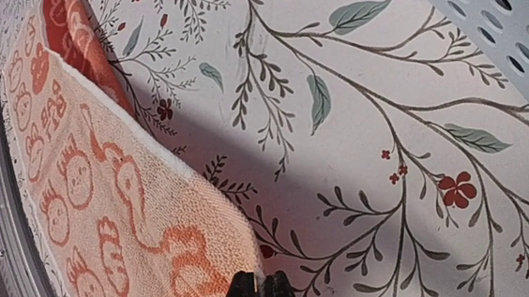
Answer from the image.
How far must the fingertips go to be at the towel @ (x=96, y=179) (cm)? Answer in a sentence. The gap is 17.2 cm.
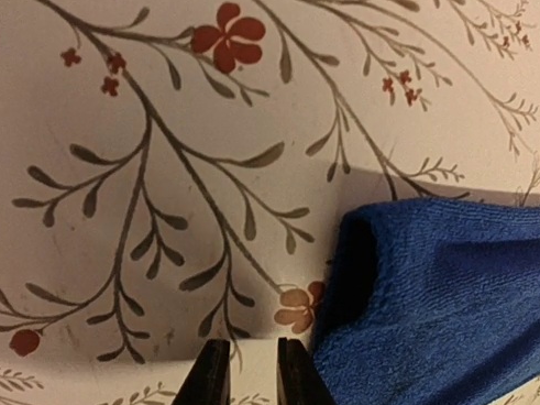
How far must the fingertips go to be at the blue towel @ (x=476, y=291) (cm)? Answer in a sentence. The gap is 7.8 cm.
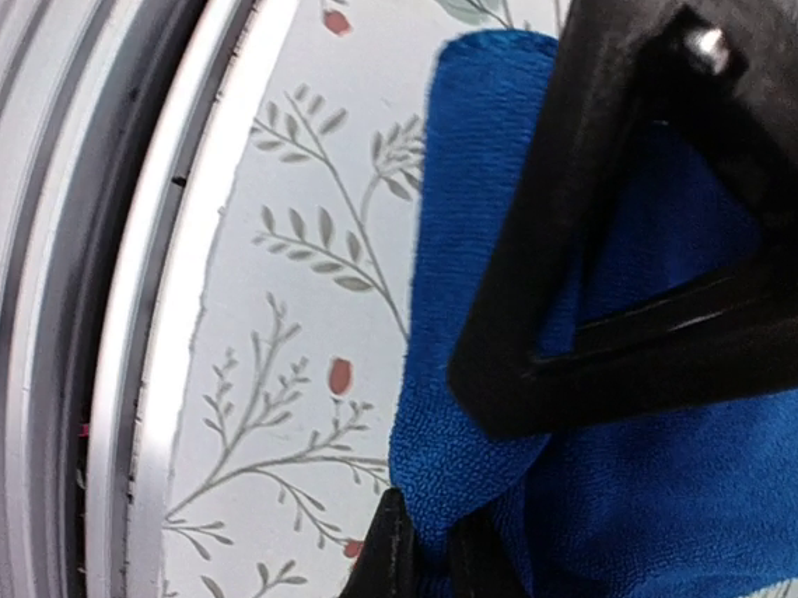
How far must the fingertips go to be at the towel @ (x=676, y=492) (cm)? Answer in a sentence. The gap is 6.6 cm.
